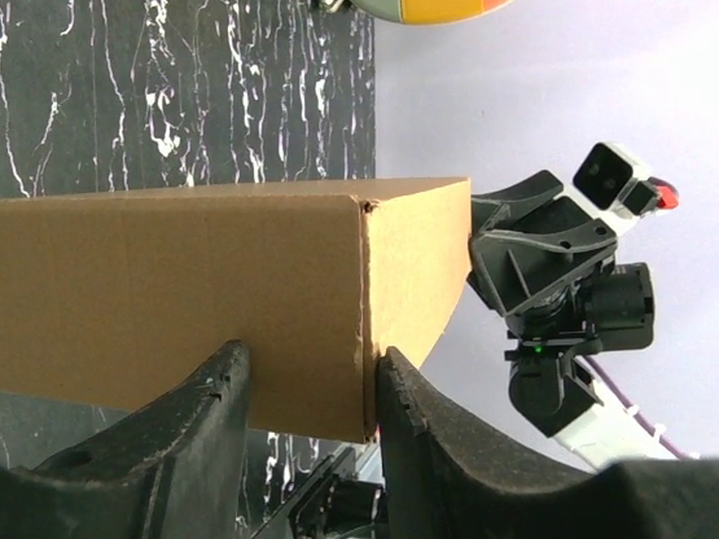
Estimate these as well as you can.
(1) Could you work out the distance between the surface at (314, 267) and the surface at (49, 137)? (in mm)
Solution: Looks like 197 mm.
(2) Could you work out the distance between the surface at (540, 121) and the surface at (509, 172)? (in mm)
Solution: Looks like 83 mm.
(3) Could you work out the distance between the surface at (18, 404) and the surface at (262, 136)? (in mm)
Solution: Looks like 308 mm.
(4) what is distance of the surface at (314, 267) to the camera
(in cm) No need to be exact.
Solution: It's about 14 cm away.
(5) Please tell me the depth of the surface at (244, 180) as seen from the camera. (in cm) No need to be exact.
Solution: The camera is 45 cm from the surface at (244, 180).
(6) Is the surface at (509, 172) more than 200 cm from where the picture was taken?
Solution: No.
